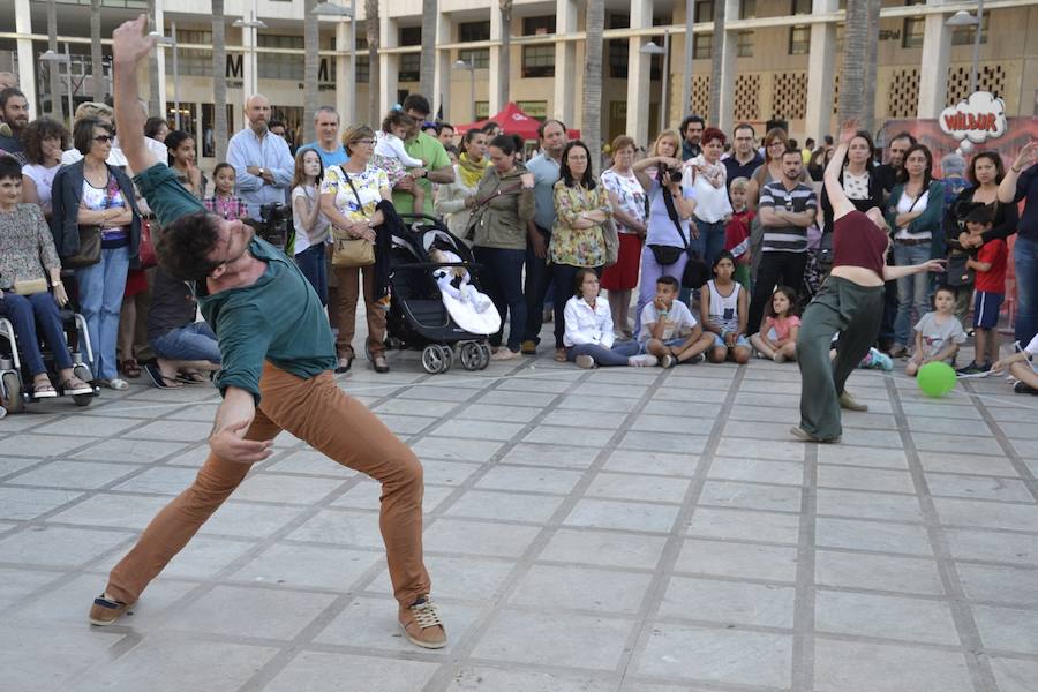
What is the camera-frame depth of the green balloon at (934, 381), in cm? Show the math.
Edges: (916, 379), (957, 379)
True size parallel to the image plane: about 31.1 cm
Apparent size = 957 - 916 = 41 px
Focal length: about 1170 px
Distance = focal length * true size / apparent size = 1170 * 31.1 / 41 = 887.5 cm
